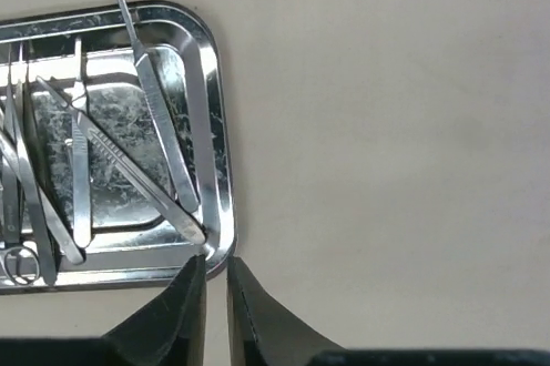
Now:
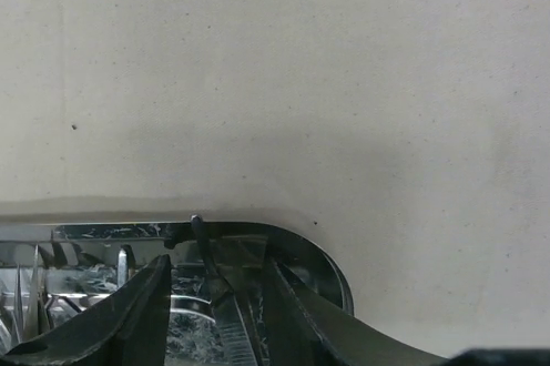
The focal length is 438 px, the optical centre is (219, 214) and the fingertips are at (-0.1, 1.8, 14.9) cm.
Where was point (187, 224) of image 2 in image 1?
[118, 11]
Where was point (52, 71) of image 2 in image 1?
out of view
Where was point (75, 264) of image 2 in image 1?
[47, 54]
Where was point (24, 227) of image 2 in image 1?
[12, 30]
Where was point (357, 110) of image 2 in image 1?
out of view
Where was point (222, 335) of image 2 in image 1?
[145, 97]
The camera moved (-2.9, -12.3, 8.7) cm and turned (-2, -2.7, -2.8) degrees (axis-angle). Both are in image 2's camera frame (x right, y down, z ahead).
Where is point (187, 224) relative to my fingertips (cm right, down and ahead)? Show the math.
In image 1: (118, 11)
Lens distortion: small
Corrected for the turn = (118, 11) rotated by (2, 2.7, 2.8) degrees = (148, -10)
Parallax in y = -10 - 224 = -234 px
Pixels from centre = -10 - 214 = -224 px
Depth = (focal length · move down - pixels from centre · move ahead) / parallax = (438 · (-12.3) - (-224) · 8.7) / (-234) = (-5387.4 - (-1948.8)) / (-234) = -3438.6 / (-234) = 14.7 cm
Right of the camera = (x - centre x) · depth / focal length = (187 - 219) · 14.7 / 438 = -1.1 cm
Down from the camera = (y - centre y) · depth / focal length = (224 - 214) · 14.7 / 438 = 0.3 cm
From the fingertips = (right, down, depth) - fingertips = (-1.1, 0.3, 14.7) - (-0.1, 1.8, 14.9) = (-1.0, -1.5, -0.2) cm
Is that point where the fingertips would close? maybe
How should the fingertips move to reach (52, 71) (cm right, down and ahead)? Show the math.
In image 1: out of view, so can't triangulate
Estimated depth ≈ 14.1 cm
Right of the camera = (x - centre x) · depth / focal length = (52 - 219) · 14.1 / 438 = -5.4 cm
Down from the camera = (y - centre y) · depth / focal length = (71 - 214) · 14.1 / 438 = -4.6 cm
From the fingertips = (right, down, depth) - fingertips = (-5.4, -4.6, 14.1) - (-0.1, 1.8, 14.9) = (-5.3, -6.4, -0.8) cm
Is that point where the fingertips would close? no
